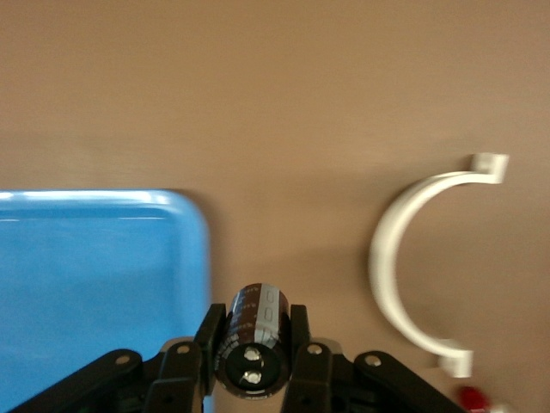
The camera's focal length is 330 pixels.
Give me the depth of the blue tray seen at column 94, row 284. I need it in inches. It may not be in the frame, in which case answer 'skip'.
10.9
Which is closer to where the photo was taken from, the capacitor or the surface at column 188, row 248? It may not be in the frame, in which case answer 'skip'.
capacitor
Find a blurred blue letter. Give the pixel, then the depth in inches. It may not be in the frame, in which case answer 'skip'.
skip
